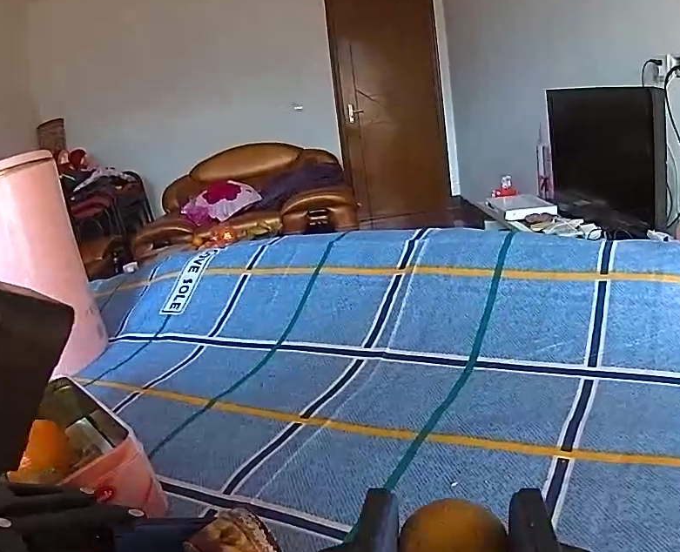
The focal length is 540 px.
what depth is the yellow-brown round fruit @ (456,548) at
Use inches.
Approximately 4.0 inches.
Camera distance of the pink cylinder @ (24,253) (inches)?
Approximately 17.2 inches.
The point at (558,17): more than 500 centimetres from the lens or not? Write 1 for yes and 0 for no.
0
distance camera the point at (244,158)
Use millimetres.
Approximately 3923 millimetres.
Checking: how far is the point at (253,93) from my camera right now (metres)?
Approximately 4.183 metres.
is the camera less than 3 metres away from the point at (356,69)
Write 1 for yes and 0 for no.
0
